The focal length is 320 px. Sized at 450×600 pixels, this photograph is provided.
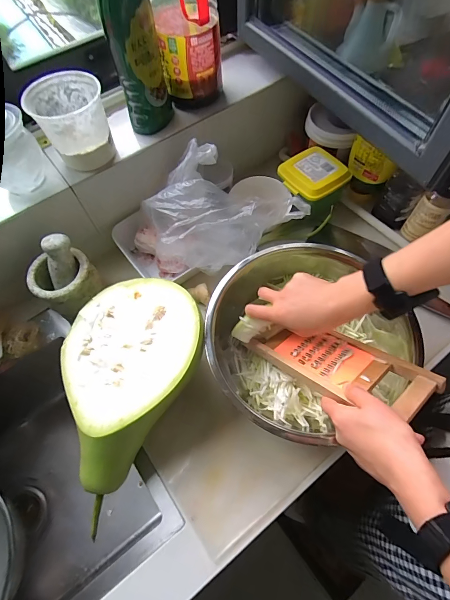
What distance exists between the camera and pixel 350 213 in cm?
68.2

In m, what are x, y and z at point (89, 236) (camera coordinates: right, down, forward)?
(-0.270, -0.127, 0.633)

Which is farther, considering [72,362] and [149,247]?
[149,247]

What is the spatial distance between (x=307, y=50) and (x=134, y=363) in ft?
1.983

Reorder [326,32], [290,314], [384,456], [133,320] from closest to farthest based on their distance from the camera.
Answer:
[384,456] → [290,314] → [133,320] → [326,32]

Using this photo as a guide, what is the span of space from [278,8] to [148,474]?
34.03 inches

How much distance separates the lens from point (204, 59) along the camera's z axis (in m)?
0.545

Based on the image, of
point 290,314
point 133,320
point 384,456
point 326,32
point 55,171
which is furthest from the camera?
point 326,32

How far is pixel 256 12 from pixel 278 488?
33.61 inches

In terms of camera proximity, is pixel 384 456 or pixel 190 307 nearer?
pixel 384 456

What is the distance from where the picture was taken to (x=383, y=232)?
2.166ft

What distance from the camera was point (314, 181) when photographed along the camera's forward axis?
61.3 cm

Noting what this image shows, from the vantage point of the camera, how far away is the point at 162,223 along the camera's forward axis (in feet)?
1.766

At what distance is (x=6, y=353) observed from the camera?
559mm

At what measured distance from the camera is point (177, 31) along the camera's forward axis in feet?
1.923

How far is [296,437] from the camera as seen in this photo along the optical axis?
0.387 m

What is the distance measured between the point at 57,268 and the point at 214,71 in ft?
1.445

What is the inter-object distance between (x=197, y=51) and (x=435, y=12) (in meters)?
0.570

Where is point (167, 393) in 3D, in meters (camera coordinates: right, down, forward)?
(-0.075, 0.122, 0.414)

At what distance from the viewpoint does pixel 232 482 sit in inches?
18.80

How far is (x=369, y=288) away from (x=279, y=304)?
0.397ft

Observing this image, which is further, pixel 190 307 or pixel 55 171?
pixel 55 171

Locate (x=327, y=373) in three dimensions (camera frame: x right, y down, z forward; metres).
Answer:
(0.137, 0.098, 0.424)
